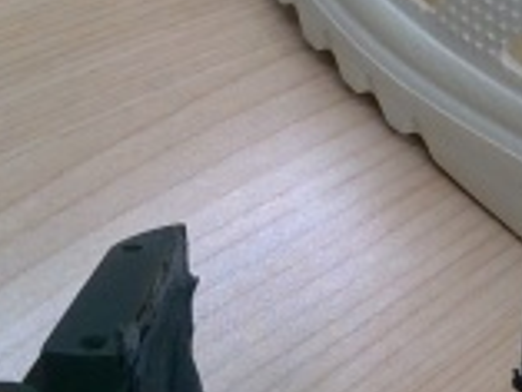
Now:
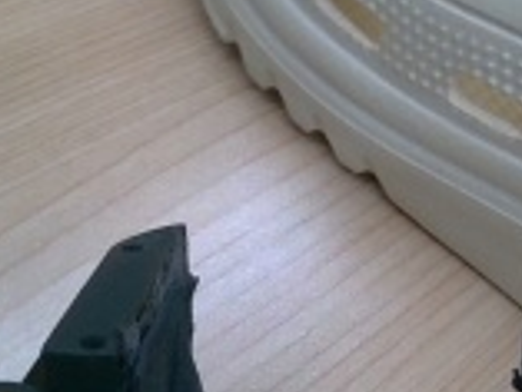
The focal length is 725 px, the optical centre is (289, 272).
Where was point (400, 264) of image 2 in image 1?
[442, 223]
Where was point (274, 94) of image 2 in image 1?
[327, 55]
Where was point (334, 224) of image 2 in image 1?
[379, 182]
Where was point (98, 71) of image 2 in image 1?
[159, 26]
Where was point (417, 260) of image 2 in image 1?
[458, 221]
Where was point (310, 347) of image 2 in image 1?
[354, 295]
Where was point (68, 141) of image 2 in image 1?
[129, 89]
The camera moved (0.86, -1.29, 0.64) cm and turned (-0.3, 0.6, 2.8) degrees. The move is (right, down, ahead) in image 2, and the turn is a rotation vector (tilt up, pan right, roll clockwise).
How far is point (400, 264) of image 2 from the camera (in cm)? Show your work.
Same point in image 1: (442, 223)
Lens distortion: small
Corrected for the turn = (442, 223) rotated by (0.3, -0.6, -2.8) degrees = (431, 212)
Parallax in y = 212 - 264 = -52 px
Pixels from centre = 212 - 272 = -60 px
Depth = (focal length * move down - pixels from centre * move ahead) / parallax = (725 * (-1.29) - (-60) * 0.64) / (-52) = (-935.25 - (-38.4)) / (-52) = -896.85 / (-52) = 17.2 cm
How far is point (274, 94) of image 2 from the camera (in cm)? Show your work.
Same point in image 1: (327, 55)
Lens distortion: small
Corrected for the turn = (327, 55) rotated by (0.3, -0.6, -2.8) degrees = (309, 50)
Parallax in y = 50 - 94 = -44 px
Pixels from centre = 50 - 272 = -222 px
Depth = (focal length * move down - pixels from centre * move ahead) / parallax = (725 * (-1.29) - (-222) * 0.64) / (-44) = (-935.25 - (-142.08)) / (-44) = -793.17 / (-44) = 18.0 cm
